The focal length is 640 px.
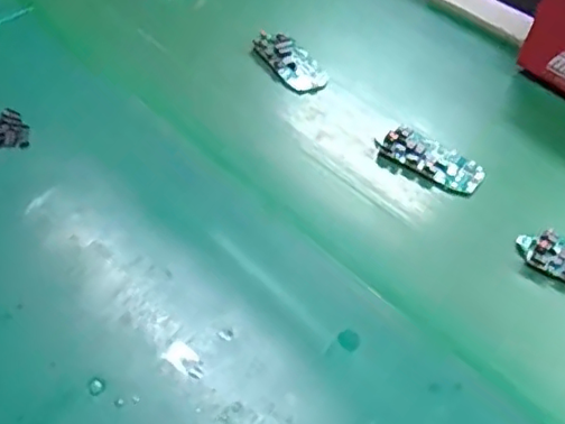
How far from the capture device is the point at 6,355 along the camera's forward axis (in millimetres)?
405

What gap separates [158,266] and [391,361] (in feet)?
0.568

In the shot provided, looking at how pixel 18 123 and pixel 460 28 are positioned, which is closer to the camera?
pixel 18 123

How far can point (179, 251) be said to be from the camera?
0.467 metres

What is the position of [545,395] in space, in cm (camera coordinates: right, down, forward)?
(17.5, 12.2, 42.5)

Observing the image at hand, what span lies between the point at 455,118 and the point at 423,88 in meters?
0.059

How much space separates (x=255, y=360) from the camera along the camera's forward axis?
411 millimetres

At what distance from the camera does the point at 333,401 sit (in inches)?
15.63

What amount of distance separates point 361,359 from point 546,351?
0.453 feet

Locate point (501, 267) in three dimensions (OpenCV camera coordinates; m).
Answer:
(0.172, 0.043, 0.502)

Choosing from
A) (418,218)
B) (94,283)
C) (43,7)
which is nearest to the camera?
(94,283)

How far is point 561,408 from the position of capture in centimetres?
42.0

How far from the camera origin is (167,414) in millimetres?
383

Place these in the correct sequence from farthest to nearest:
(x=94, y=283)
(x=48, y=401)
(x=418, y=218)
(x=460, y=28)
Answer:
(x=460, y=28) > (x=418, y=218) > (x=94, y=283) > (x=48, y=401)

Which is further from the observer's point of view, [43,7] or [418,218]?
[43,7]

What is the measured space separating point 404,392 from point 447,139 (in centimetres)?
28.2

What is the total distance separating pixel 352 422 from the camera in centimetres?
38.9

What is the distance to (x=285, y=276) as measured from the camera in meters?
0.465

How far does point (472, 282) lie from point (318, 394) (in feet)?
0.540

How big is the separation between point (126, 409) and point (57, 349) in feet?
0.211

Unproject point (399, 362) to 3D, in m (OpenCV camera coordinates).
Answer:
(0.077, 0.099, 0.423)

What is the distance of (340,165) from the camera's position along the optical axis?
21.92 inches
